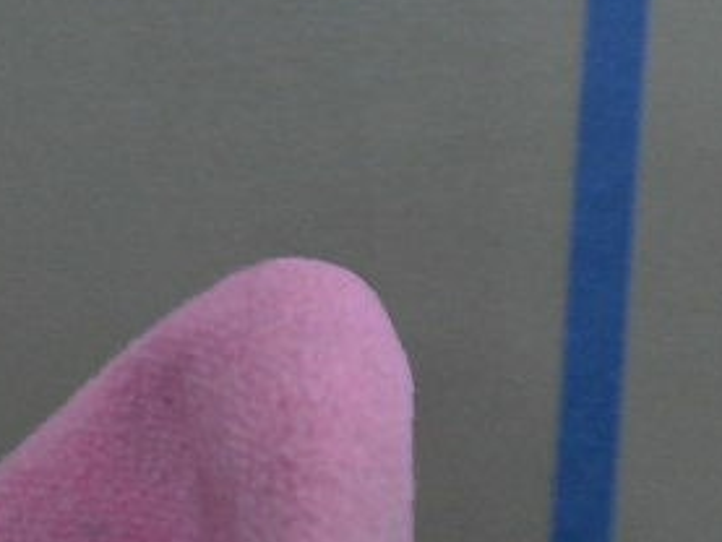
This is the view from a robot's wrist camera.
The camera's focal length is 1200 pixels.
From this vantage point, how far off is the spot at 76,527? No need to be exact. 17 cm.
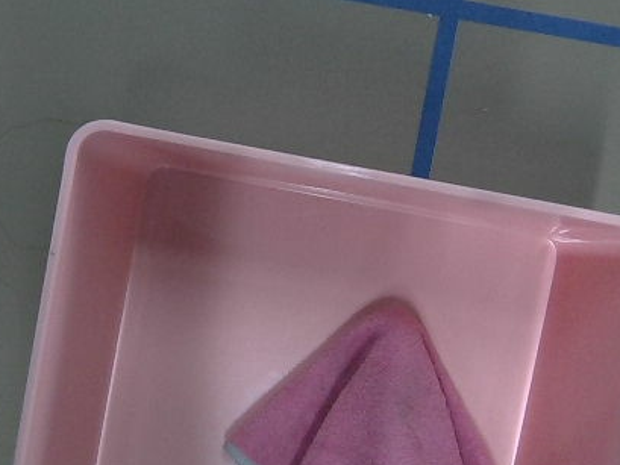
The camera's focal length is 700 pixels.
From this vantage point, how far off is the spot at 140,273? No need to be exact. 37 cm.
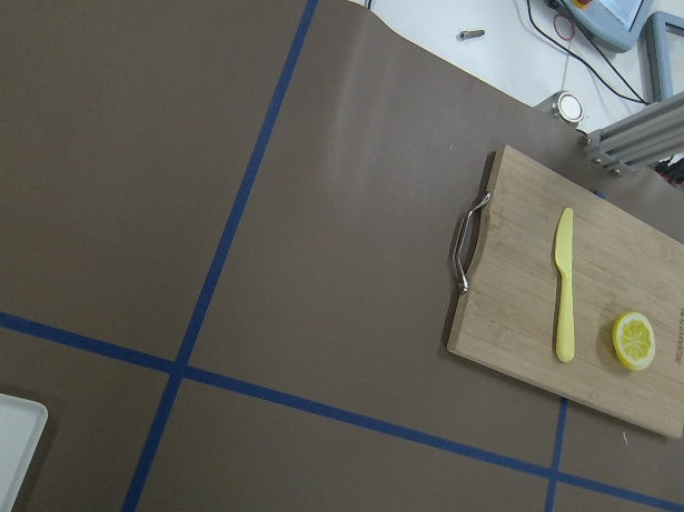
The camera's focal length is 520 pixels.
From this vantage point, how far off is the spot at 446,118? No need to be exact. 57 cm.
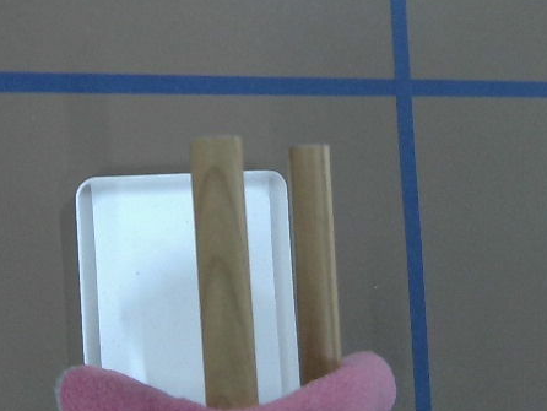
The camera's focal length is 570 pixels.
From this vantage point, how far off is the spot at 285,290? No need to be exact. 30 cm.
